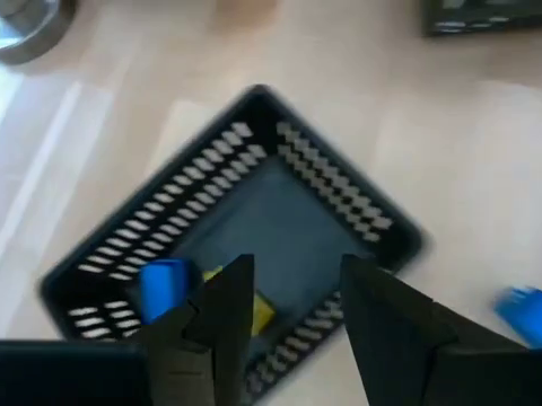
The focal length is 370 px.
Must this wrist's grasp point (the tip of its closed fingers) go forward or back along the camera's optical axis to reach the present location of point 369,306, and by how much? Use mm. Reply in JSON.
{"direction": "back", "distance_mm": 28}

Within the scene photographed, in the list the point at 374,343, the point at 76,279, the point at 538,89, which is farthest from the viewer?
the point at 538,89

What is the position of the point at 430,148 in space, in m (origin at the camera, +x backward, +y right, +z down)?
(-0.215, 0.093, -0.032)

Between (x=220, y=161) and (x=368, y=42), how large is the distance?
12.9cm

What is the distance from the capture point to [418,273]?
0.657 ft

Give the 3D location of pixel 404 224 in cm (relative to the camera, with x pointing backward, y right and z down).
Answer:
(-15.3, 5.5, 0.9)

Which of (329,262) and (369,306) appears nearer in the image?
(369,306)

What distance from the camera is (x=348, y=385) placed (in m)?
0.193

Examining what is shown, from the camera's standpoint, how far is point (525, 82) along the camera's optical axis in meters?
0.214

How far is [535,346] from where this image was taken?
6.96 inches

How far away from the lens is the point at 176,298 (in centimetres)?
20.3

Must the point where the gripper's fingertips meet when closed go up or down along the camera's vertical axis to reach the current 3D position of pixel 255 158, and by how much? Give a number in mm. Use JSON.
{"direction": "up", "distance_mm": 47}

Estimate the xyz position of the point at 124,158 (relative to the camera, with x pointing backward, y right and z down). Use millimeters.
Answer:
(-253, -103, -31)

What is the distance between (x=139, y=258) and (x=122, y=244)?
2.1 centimetres

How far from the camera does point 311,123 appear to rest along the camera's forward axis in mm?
233

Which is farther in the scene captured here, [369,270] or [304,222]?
[304,222]

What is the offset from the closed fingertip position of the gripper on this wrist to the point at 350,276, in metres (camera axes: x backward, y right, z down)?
(0.016, 0.013, -0.001)

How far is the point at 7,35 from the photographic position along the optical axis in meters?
0.285

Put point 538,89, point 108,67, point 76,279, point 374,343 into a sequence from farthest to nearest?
point 108,67
point 538,89
point 76,279
point 374,343

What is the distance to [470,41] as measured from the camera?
22.7cm

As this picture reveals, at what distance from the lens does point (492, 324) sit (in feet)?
0.616

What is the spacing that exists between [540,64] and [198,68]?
214mm

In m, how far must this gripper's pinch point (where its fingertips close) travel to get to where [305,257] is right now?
0.104

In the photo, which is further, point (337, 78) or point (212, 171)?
point (337, 78)

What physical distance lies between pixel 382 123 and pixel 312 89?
0.050m

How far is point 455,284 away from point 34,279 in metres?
0.264

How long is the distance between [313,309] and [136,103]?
0.621 ft
